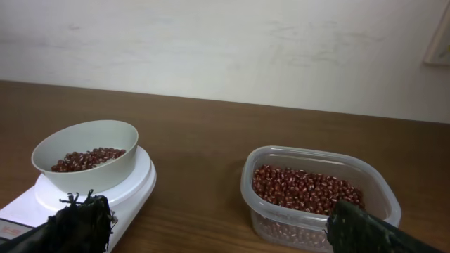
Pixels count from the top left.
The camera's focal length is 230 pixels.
Prompt: How deep is the bowl at column 107, row 133 relative to the fingertips, in the gripper's pointing direction?
Response: about 23.3 centimetres

Prompt: Which side of the fingers is the bowl at column 107, row 133 on, and how far over?
Response: left 17.6 centimetres

Prompt: Which way is the scale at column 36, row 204, left or right of the gripper jaws?
Response: left

